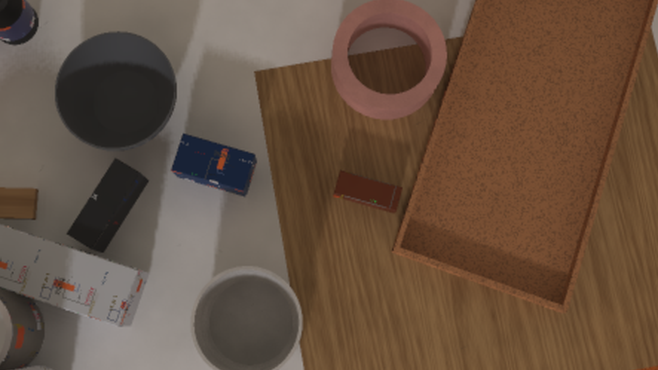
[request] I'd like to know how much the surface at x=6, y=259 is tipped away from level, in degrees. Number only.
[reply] 0
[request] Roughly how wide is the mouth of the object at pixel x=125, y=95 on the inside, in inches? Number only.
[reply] 4.1
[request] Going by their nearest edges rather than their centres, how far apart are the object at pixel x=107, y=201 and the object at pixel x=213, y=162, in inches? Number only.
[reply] 1.0
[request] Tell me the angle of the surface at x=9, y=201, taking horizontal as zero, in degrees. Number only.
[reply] 0
